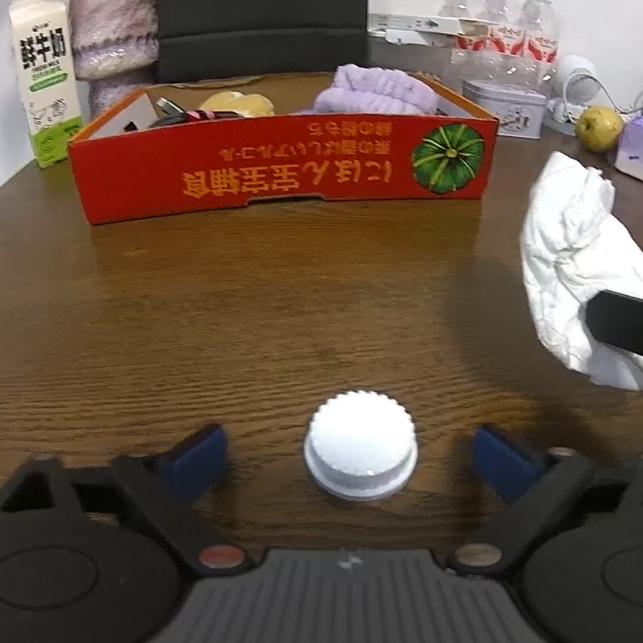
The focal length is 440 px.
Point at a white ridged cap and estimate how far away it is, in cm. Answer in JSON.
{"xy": [361, 449], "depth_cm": 14.2}
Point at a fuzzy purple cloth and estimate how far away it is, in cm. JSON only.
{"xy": [374, 91], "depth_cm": 33.0}
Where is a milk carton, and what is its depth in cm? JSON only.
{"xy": [38, 17], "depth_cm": 31.8}
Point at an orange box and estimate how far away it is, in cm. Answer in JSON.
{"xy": [130, 174], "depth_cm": 27.7}
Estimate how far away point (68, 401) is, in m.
0.172
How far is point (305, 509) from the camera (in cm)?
14.4
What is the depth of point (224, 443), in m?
0.139
